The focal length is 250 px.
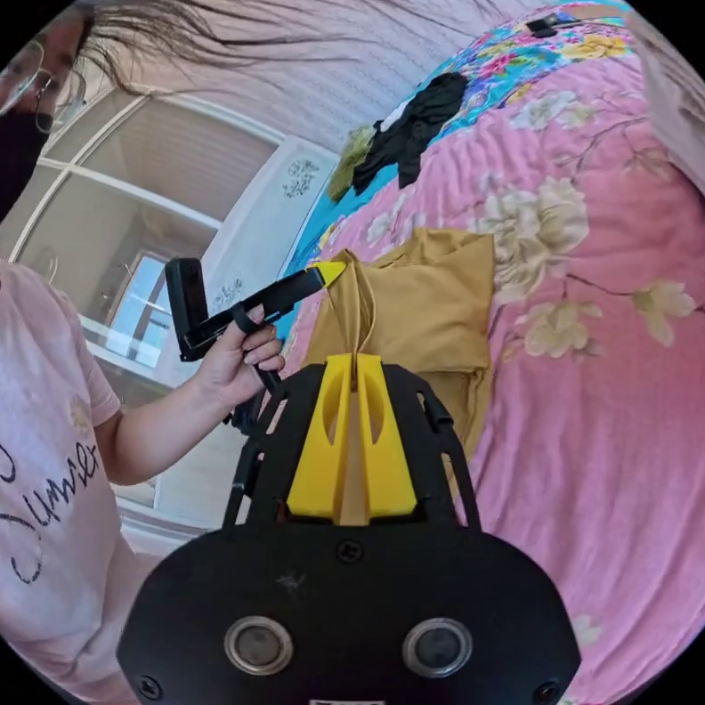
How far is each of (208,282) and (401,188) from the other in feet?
3.407

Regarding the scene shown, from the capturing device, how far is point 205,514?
112.4 cm

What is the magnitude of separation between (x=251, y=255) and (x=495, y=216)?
4.045 feet

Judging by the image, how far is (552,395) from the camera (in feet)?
0.454

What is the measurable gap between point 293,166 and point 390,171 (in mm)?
1102

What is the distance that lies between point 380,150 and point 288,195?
83.2cm

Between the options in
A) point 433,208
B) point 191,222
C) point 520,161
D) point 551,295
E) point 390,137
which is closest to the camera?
point 551,295

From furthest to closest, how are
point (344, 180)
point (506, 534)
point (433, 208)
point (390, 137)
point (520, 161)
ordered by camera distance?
1. point (344, 180)
2. point (390, 137)
3. point (433, 208)
4. point (520, 161)
5. point (506, 534)

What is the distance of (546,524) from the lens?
0.108 m

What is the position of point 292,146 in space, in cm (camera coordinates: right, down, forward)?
(-40.5, -139.9, 132.8)

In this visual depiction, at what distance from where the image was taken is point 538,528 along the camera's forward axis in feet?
0.364

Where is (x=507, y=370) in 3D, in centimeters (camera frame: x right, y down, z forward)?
(12.4, 1.4, 17.6)

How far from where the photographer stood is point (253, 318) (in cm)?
21.8

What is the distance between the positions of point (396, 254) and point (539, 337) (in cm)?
29.5

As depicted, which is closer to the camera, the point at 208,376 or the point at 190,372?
the point at 208,376

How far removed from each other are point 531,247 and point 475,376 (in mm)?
141

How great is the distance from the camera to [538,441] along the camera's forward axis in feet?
0.449

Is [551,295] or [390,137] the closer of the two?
[551,295]

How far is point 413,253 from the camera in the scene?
35.9 cm

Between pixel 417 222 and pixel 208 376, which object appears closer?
pixel 208 376

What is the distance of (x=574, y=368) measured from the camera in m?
0.130

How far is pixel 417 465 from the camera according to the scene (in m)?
0.067

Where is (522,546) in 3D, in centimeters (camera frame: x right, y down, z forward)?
(11.6, 13.0, 11.3)
